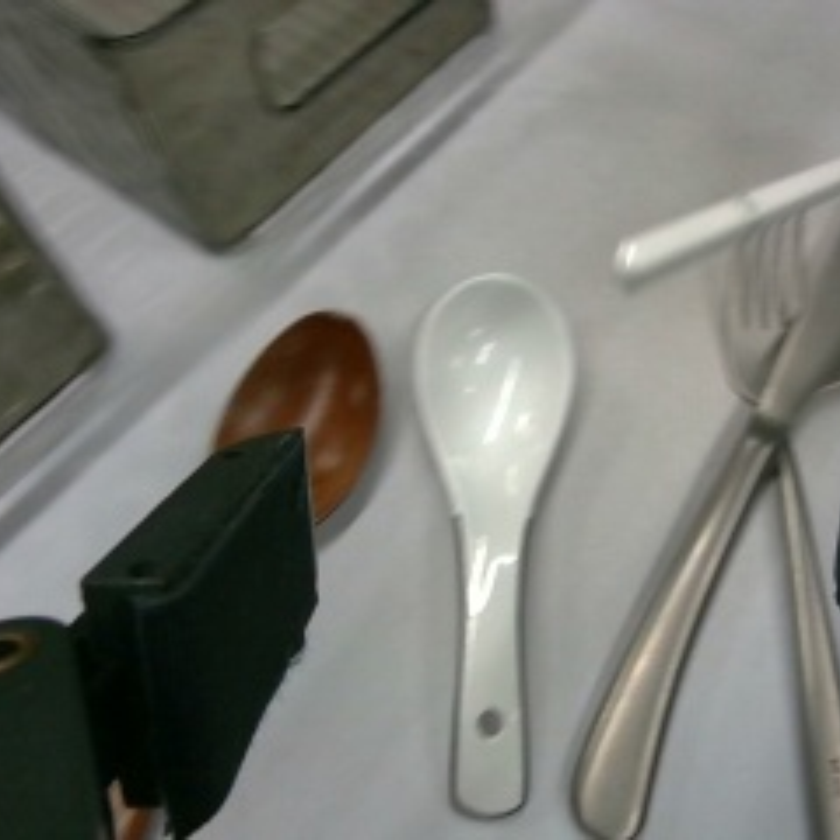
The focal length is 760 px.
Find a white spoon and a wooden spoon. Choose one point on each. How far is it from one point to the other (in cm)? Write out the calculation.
White spoon: at (495, 348), depth ≈ 20.9 cm
Wooden spoon: at (309, 386), depth ≈ 20.0 cm
Gap in the image plane ≈ 5.0 cm
Depth gap = 20.9 - 20.0 = 0.9 cm
Distance = sqrt(gap in the image plane^2 + depth gap^2) = sqrt(5.0^2 + 0.9^2) = 5.1 cm
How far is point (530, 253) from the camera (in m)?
0.244
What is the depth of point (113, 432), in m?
0.210
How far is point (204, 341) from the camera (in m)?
0.225
